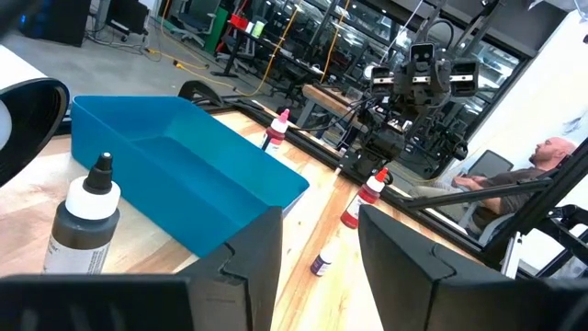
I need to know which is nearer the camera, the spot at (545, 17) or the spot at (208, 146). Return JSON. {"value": "spot at (208, 146)"}
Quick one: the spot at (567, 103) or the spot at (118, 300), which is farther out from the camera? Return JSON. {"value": "spot at (567, 103)"}
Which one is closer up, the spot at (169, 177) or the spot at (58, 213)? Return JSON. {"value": "spot at (58, 213)"}
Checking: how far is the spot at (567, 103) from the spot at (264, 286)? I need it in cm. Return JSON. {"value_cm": 413.1}
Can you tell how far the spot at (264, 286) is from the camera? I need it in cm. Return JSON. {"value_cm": 7.5}
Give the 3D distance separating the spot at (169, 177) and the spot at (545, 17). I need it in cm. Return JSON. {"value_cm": 437.8}
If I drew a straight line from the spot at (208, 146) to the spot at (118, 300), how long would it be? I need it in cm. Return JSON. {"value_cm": 45.4}
